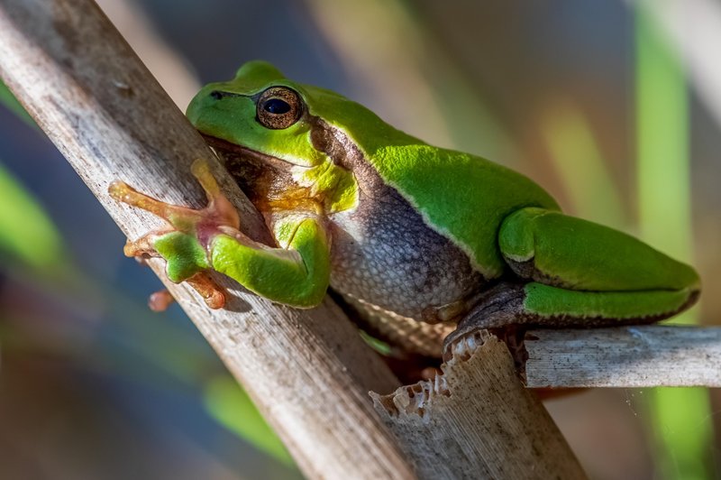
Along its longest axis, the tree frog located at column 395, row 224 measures 46 mm.
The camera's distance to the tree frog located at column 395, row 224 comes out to 75 mm.
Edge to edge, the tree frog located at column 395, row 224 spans 15 mm.
